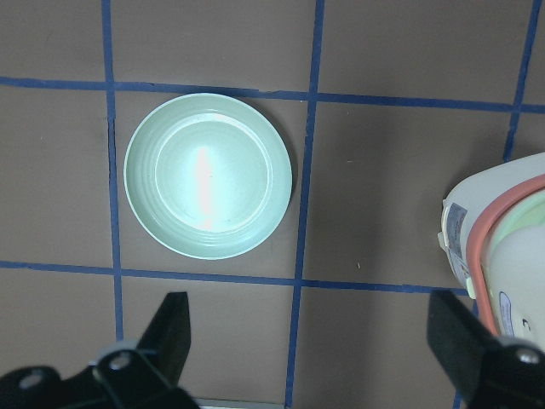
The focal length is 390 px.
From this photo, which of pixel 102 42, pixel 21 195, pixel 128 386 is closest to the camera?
pixel 128 386

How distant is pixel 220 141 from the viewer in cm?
47.9

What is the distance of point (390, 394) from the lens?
534 mm

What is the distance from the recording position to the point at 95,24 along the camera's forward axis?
0.462 meters

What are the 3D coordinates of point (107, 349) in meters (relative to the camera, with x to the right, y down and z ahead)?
(-0.229, 0.198, 0.534)

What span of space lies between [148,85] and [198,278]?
0.248 metres

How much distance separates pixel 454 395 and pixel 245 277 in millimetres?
327

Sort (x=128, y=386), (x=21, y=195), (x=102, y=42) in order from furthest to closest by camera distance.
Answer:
(x=21, y=195) → (x=102, y=42) → (x=128, y=386)

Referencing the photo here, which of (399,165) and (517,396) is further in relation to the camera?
(399,165)

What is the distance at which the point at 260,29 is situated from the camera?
45.9 centimetres

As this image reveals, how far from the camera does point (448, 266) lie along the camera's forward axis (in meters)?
0.502

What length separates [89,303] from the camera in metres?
0.522

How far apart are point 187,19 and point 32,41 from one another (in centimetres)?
18.8

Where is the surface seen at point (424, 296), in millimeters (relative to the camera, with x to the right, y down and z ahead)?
(192, 120, 510)

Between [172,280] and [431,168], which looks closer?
[431,168]

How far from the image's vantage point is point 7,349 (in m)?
0.536

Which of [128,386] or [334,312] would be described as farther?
[334,312]

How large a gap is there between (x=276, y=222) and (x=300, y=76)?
0.585 feet

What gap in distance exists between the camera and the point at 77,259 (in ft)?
1.680

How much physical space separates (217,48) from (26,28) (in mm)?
228

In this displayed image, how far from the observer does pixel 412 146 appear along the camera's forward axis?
1.568 ft

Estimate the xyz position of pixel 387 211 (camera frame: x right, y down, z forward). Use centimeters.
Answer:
(13.9, 1.0, 49.2)

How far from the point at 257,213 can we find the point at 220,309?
0.458 ft
